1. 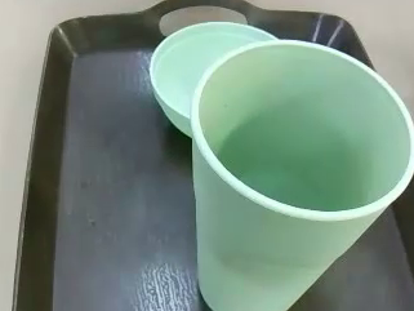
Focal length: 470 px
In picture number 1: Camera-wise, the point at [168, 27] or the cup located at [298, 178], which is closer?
the cup located at [298, 178]
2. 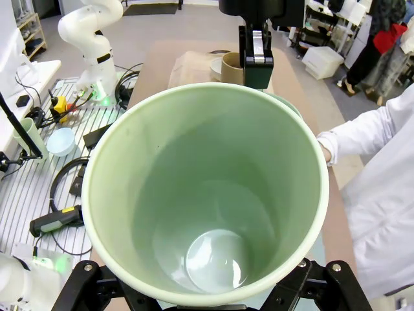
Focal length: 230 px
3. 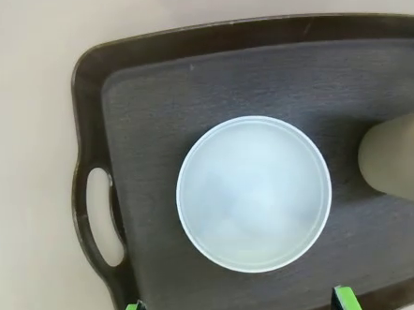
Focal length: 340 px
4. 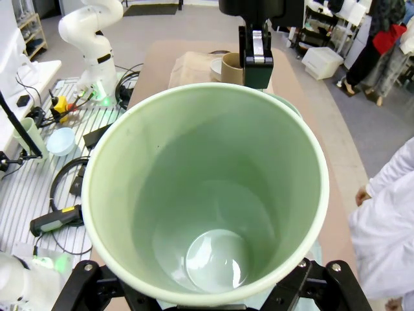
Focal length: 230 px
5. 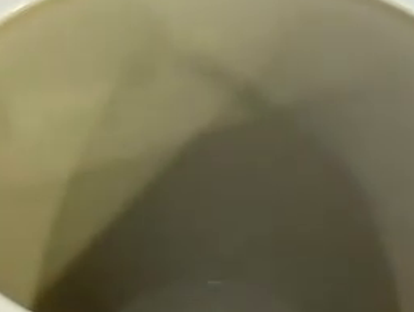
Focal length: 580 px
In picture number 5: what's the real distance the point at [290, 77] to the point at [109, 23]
approximately 3.9 cm
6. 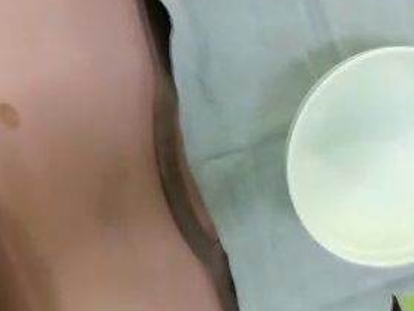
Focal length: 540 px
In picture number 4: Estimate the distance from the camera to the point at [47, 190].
approximately 64.4 cm
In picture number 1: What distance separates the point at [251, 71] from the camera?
approximately 20.1 cm
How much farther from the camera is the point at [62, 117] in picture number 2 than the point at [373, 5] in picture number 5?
69.0 cm
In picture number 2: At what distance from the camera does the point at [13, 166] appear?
approximately 67.3 cm
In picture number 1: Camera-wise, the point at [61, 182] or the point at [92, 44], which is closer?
the point at [61, 182]
